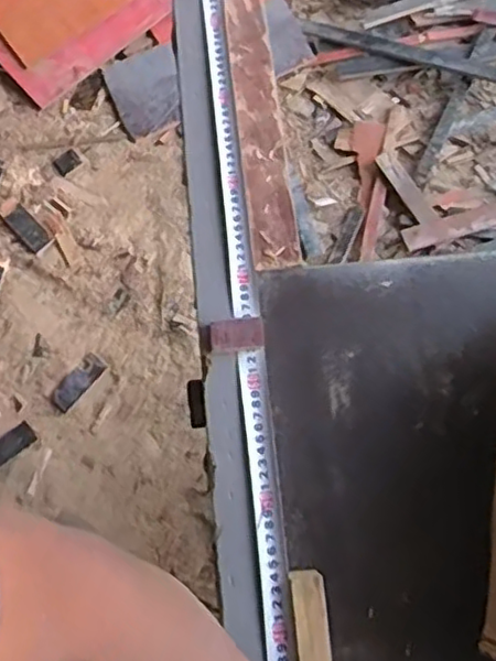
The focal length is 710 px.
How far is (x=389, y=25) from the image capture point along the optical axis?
1.52 meters

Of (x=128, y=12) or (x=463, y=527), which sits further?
(x=128, y=12)

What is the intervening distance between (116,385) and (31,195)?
1.486ft

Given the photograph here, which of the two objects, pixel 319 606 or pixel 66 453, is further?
pixel 66 453

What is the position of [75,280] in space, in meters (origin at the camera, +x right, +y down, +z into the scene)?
(-0.361, -0.107, 1.476)

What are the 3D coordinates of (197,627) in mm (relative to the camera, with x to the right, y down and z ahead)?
(-27, 159, 405)

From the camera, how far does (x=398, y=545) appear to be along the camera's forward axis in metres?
0.64

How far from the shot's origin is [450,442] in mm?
655

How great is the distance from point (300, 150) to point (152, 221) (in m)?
0.35

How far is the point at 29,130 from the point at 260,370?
113.7cm

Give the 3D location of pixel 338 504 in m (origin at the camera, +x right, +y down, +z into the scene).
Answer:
(0.082, 0.153, 0.661)

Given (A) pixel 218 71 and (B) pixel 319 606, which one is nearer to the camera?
(B) pixel 319 606

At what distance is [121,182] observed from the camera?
1520mm

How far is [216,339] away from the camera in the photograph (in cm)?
63.1

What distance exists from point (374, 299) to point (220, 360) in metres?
0.18

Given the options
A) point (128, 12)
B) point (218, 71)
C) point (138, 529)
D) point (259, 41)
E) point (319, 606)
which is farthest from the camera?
point (128, 12)

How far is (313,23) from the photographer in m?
1.54

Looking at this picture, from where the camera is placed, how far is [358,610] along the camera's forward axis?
646mm

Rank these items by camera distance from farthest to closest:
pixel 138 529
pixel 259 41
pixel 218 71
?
pixel 138 529, pixel 259 41, pixel 218 71

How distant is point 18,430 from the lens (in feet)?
4.59

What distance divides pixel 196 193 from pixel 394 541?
1.200ft

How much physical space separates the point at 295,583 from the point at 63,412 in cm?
91.6

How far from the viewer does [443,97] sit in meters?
1.49
